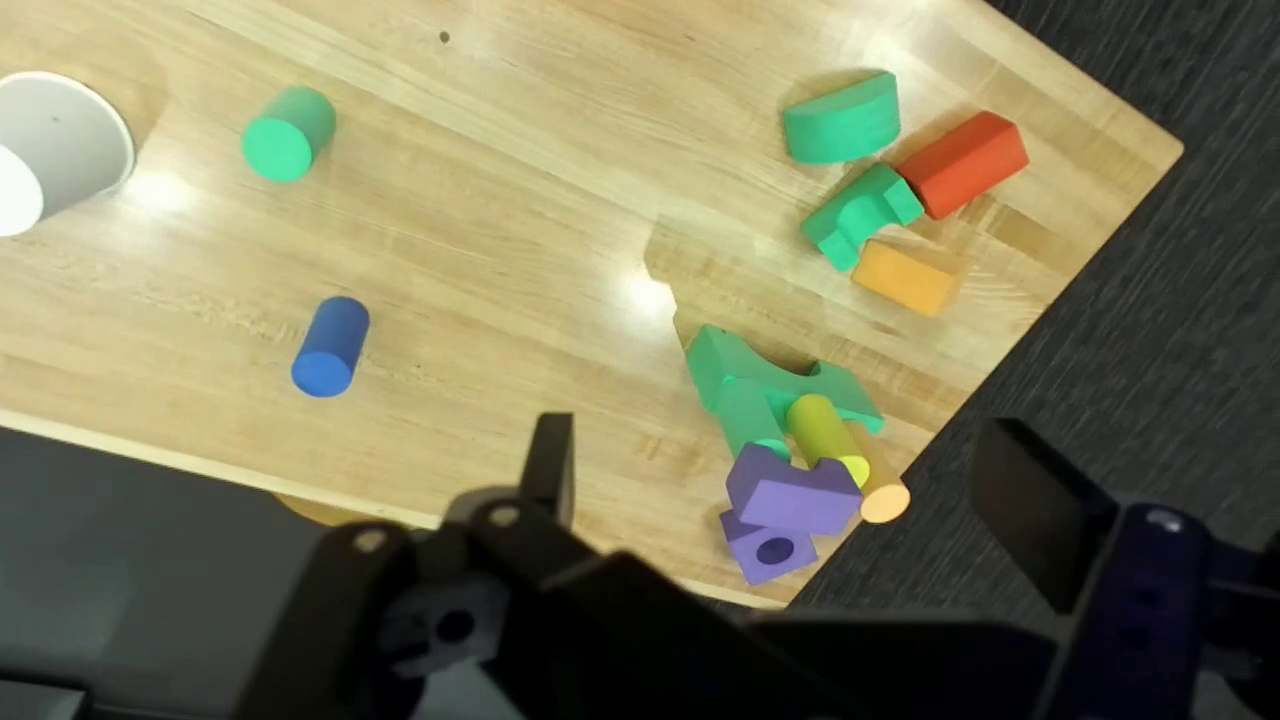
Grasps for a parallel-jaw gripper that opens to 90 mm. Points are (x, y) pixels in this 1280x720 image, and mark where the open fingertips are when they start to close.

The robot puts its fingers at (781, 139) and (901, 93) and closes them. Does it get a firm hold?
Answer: Yes

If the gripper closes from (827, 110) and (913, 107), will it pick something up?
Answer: No

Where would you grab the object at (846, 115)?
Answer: [[836, 61], [855, 171]]

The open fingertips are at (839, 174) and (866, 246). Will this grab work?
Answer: Yes

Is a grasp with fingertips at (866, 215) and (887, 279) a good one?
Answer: No

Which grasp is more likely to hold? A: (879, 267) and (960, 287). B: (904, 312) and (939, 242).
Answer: B

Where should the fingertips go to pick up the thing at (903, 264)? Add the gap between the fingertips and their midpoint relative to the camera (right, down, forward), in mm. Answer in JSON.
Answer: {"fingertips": [[893, 321], [935, 230]], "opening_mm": 82, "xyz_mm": [219, -66, 589]}

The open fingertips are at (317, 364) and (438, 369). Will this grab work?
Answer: No

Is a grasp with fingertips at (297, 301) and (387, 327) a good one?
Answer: No

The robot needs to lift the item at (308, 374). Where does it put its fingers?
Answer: [[286, 337], [372, 364]]

